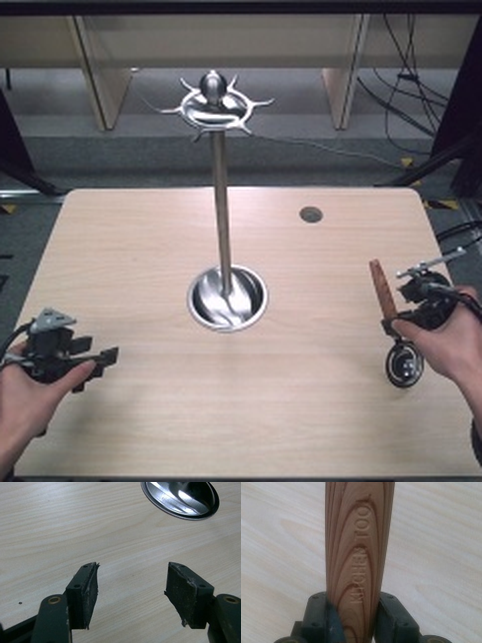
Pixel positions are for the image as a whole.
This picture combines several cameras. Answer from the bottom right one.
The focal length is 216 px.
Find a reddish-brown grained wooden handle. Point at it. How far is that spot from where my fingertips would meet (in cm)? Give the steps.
Where the fingertips would meet: at (348, 606), depth ≈ 11.2 cm
Reddish-brown grained wooden handle: at (359, 560), depth ≈ 8.2 cm
Forward = object depth − fingertip depth = 8.2 − 11.2 = -3.0 cm
Right of the fingertips ≈ 0.2 cm
Down from the fingertips ≈ -1.9 cm
Total distance = √(forward² + right² + down²) = √((-3.0)² + 0.2² + (-1.9)²) = 3.6 cm
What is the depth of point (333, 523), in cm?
8.0
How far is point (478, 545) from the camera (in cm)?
20.1
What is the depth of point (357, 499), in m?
0.073
